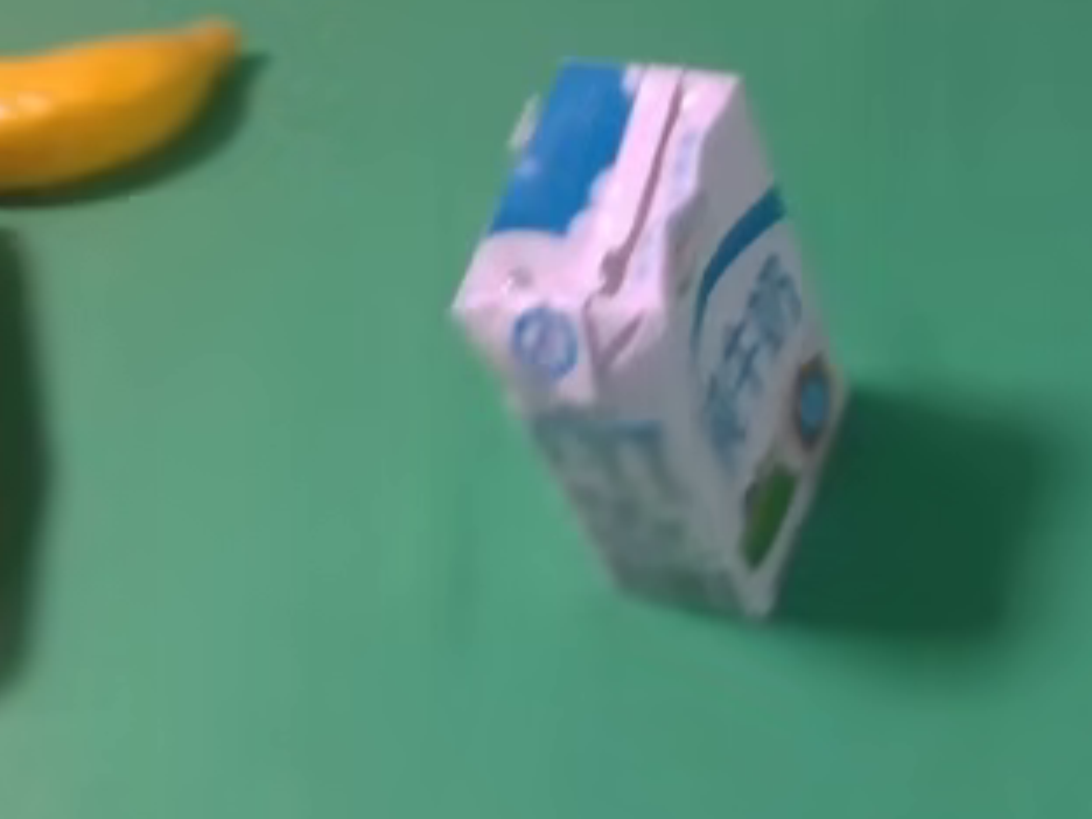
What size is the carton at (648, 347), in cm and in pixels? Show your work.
True size ≈ 12.7 cm
Endpoints: (560, 72), (733, 612)
Size in pixels = √((733 - 560)² + (612 - 72)²) = 567 px
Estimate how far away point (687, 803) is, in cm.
47.1
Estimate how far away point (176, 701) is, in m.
0.504
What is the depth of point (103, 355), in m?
0.562
